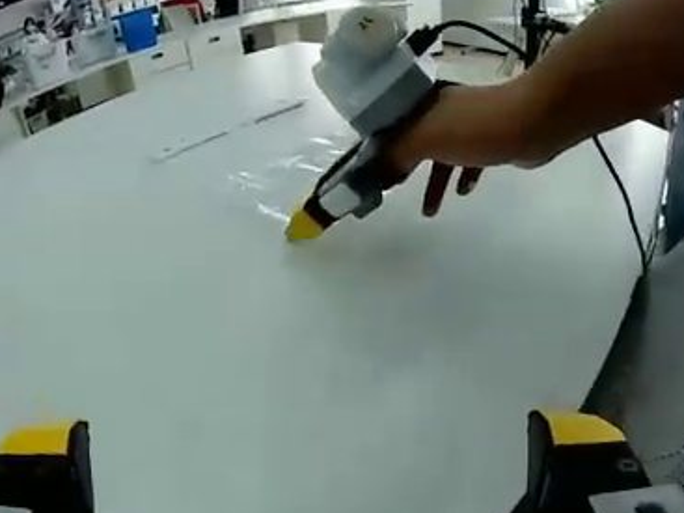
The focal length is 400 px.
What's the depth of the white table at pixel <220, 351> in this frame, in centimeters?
26.1 centimetres.
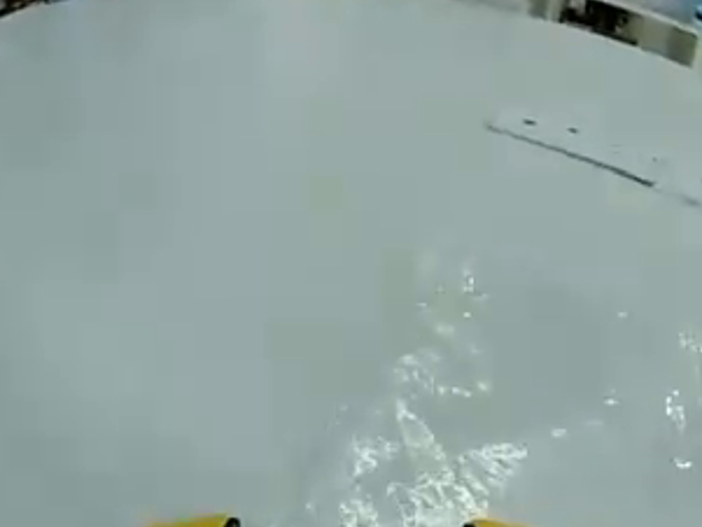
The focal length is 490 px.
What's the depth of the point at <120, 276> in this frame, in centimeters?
20.1 centimetres.
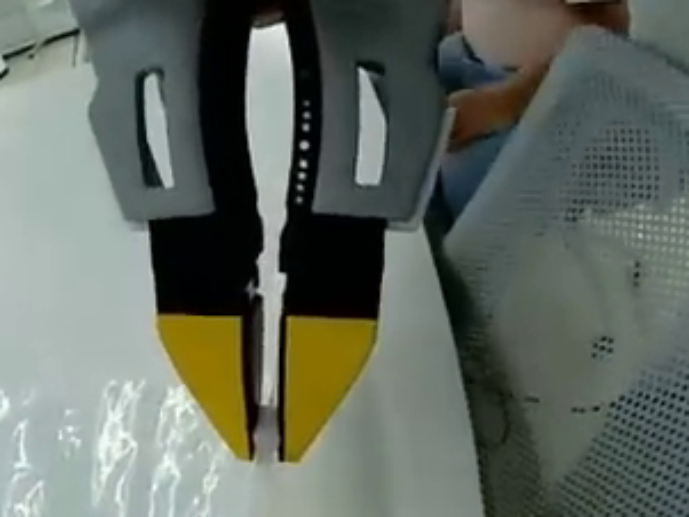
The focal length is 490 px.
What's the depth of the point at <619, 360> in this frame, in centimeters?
17.4 centimetres.
